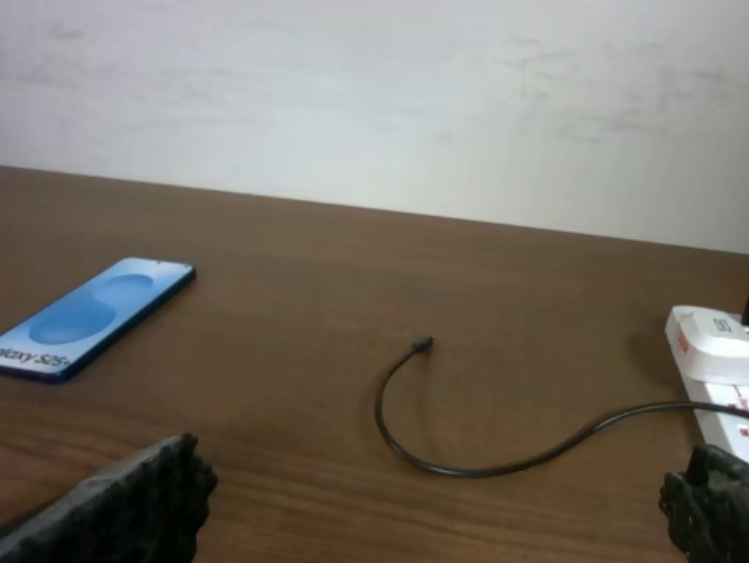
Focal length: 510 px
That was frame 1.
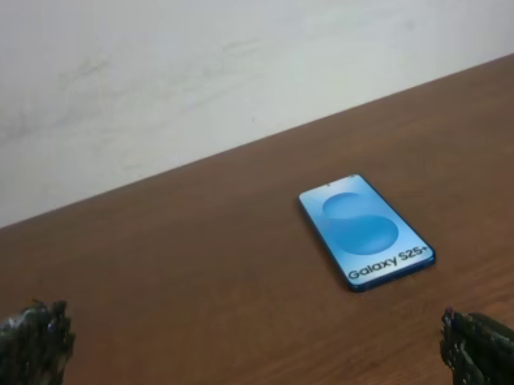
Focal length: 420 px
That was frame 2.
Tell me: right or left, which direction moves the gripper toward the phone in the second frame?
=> right
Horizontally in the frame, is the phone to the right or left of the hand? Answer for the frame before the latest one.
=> left
